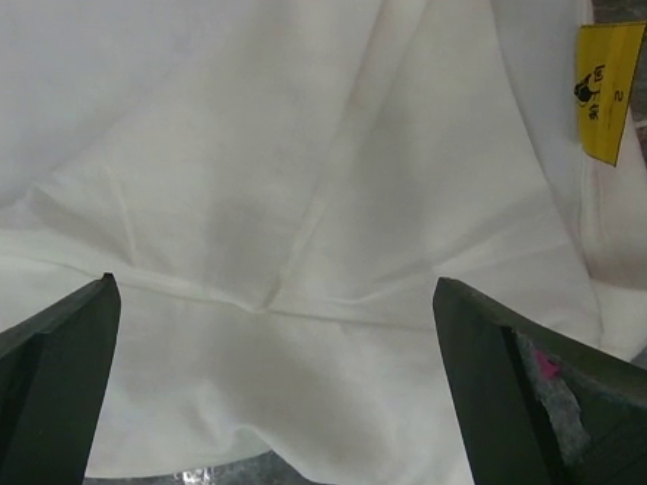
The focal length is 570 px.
Prompt: If I'm looking through this camera, how far away is pixel (453, 15)?
Response: 0.208 meters

Prompt: Along the viewing direction, how far away is pixel (360, 95)?
Response: 0.210 meters

Prompt: Camera-to-pixel (249, 216) range?
Response: 0.207 meters

Prompt: What distance is pixel (41, 270) from the camera at?
Response: 0.216 meters

Prompt: What's the depth of pixel (178, 50) in this frame?
Response: 0.207 meters

Prompt: Would pixel (318, 176) be more than 0.44 meters from the camera in this shot? True or false?
Response: False

